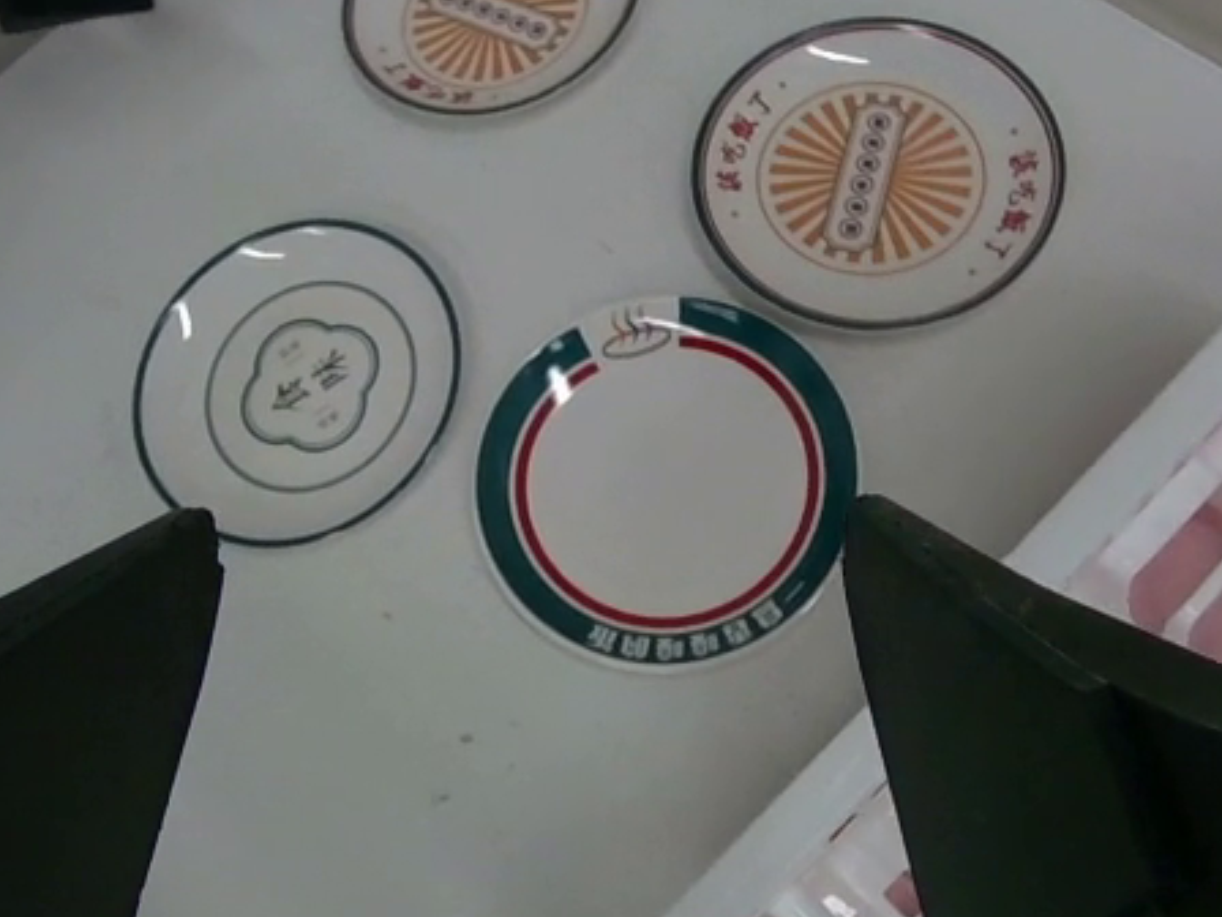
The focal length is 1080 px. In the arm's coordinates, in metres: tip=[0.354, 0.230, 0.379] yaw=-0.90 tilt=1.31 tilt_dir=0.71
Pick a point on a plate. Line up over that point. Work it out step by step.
Plate: pixel (666, 462)
Where the gripper would land: (696, 765)
Offset right in the picture ~ -0.006 m
Offset up in the picture ~ 0.135 m
Picture right, in the arm's axes = (cos(yaw), sin(yaw)) = (cos(-0.90), sin(-0.90)) = (0.622, -0.783)
Picture up, in the arm's axes = (-sin(yaw), cos(yaw)) = (0.783, 0.622)
Move = offset right * picture right + offset up * picture up = -0.006 * (0.622, -0.783) + 0.135 * (0.783, 0.622) = (0.102, 0.089) m
Goal = tip + move = (0.354, 0.230) + (0.102, 0.089) = (0.456, 0.319) m
Length of the move = sqrt(0.102**2 + 0.089**2) = 0.135 m
Lined up before moving (within 0.02 m)? 0.135 >= 0.02, so no
